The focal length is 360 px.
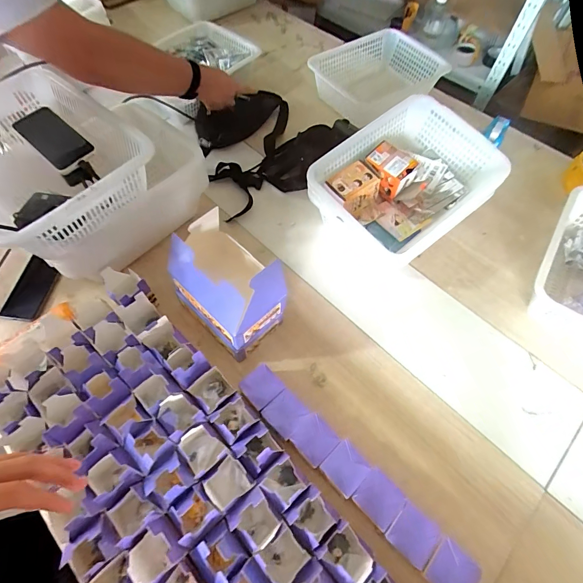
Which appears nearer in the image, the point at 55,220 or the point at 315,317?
the point at 55,220

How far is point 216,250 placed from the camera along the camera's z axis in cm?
61.8

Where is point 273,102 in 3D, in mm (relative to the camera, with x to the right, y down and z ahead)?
(-53, -536, 1005)

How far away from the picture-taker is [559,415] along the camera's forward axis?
2.143ft

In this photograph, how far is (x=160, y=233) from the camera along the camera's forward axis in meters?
0.75

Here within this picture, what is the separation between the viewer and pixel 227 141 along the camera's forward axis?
3.388 ft

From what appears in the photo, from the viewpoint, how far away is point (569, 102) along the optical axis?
1.44m

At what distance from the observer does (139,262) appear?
80.1cm

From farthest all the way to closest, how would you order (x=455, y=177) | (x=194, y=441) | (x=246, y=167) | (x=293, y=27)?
(x=293, y=27)
(x=246, y=167)
(x=455, y=177)
(x=194, y=441)

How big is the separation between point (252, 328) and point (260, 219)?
1.152 feet

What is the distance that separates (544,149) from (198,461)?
118.3cm

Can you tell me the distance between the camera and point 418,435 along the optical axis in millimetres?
640

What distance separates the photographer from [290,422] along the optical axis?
581 mm

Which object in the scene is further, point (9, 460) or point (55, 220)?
point (55, 220)

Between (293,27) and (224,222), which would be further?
(293,27)

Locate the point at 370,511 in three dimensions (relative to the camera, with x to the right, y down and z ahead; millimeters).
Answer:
(114, 321, 532)

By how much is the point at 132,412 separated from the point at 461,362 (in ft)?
1.97

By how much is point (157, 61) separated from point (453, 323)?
0.71m

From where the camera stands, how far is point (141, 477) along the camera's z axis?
0.54 metres

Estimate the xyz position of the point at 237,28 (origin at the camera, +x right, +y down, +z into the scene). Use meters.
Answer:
(-0.194, -0.942, 1.261)

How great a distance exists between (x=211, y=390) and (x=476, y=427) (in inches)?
18.96

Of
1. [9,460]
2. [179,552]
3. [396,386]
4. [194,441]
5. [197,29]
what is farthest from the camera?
[197,29]

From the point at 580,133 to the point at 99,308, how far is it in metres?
1.93
